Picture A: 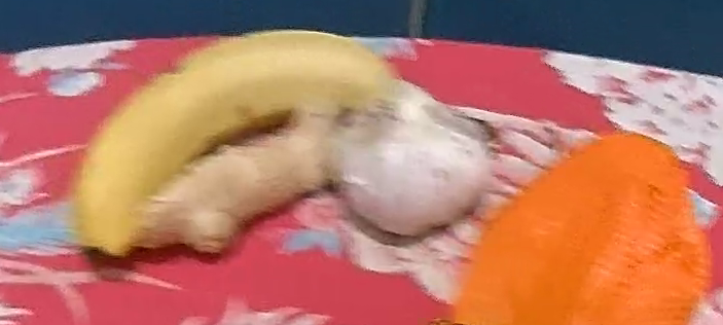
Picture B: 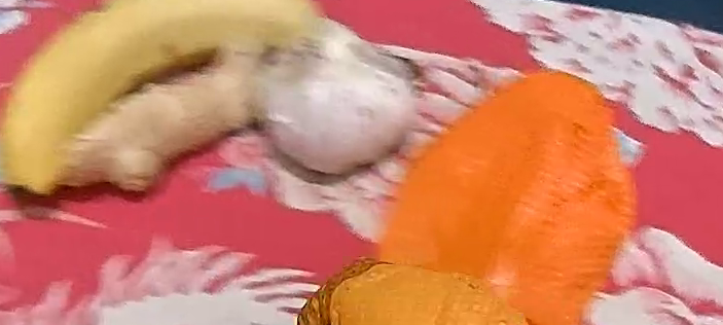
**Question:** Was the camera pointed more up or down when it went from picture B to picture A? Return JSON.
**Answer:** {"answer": "up"}

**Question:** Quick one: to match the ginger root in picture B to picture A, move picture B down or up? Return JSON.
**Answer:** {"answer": "down"}

